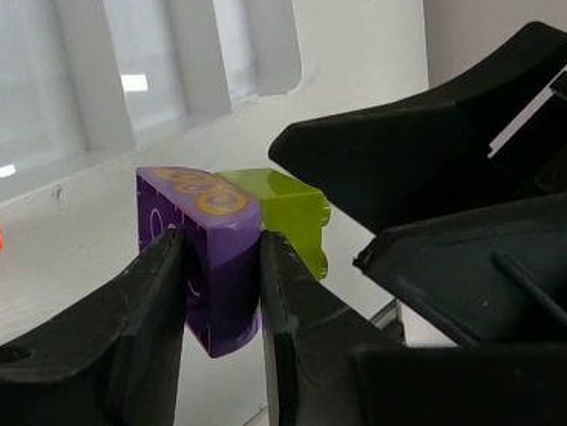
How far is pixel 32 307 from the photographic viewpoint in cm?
26.9

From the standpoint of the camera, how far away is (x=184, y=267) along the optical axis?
0.135 meters

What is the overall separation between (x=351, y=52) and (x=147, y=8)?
265 mm

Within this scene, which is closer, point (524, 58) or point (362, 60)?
point (524, 58)

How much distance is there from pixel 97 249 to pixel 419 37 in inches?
20.63

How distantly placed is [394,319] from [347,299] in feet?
0.390

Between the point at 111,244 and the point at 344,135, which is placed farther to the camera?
the point at 111,244

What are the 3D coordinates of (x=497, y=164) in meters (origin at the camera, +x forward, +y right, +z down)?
(0.224, 0.079, -0.018)

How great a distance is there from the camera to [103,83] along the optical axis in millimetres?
272

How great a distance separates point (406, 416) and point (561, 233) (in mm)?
144

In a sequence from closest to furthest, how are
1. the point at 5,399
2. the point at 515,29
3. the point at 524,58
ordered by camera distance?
the point at 5,399 < the point at 524,58 < the point at 515,29

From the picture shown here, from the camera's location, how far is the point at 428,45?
0.764 meters

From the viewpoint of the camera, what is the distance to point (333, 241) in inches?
20.62

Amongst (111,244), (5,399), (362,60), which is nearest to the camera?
(5,399)

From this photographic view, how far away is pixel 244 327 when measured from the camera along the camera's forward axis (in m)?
0.142

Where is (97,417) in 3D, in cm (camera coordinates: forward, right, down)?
(6.5, -2.0, 2.2)

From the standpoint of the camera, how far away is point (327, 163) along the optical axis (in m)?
0.198

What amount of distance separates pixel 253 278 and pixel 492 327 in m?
0.075

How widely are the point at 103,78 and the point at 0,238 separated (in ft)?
0.277

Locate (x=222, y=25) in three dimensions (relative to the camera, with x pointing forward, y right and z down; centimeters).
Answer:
(37.9, -3.9, -12.1)

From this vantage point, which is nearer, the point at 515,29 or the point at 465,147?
the point at 465,147

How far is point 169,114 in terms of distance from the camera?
0.339 meters

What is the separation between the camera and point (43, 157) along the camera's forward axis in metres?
0.269
